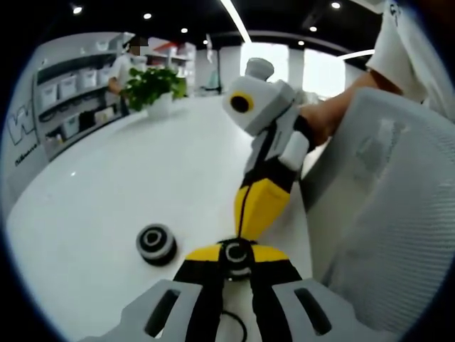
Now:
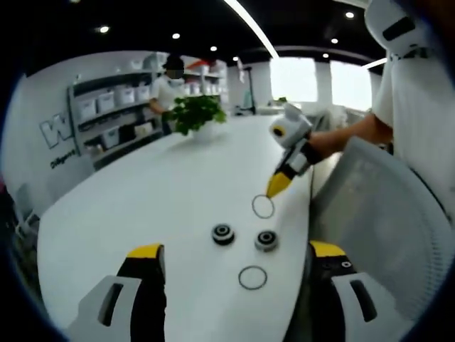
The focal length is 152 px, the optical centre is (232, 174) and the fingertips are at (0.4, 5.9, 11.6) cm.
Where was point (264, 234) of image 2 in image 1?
[230, 247]
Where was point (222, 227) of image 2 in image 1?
[153, 231]
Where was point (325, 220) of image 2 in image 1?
[325, 204]
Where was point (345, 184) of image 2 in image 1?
[356, 154]
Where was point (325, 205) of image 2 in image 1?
[324, 188]
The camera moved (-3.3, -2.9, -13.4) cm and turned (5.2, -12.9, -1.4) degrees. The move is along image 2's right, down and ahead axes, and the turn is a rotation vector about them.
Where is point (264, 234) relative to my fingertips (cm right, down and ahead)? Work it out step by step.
In image 1: (230, 247)
Lens distortion: small
Without the rotation = (230, 247) rotated by (-5.2, 12.9, 1.4) degrees = (263, 267)
Disparity in y = 267 - 234 = 33 px
Pixels from centre = 267 - 174 = 93 px
Depth = (focal length * move down - pixels from centre * move ahead) / disparity = (152 * (-2.9) - 93 * (-13.4)) / 33 = (-440.8 - (-1246.2)) / 33 = 805.4 / 33 = 24.4 cm
Right of the camera ≈ 5.6 cm
Down from the camera ≈ 10.4 cm
From the fingertips = (right, down, depth) - fingertips = (5.6, 10.4, 24.4) - (0.4, 5.9, 11.6) = (5.2, 4.5, 12.8) cm
Between the fingers? no
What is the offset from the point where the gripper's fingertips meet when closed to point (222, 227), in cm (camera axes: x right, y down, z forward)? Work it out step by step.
In image 1: (153, 231)
Lens distortion: too large to triangulate
Depth by eye ≈ 27.5 cm
Right of the camera ≈ -1.8 cm
Down from the camera ≈ 9.9 cm
From the fingertips = (right, down, depth) - fingertips = (-1.8, 9.9, 27.5) - (0.4, 5.9, 11.6) = (-2.2, 4.0, 15.9) cm
Between the fingers? no
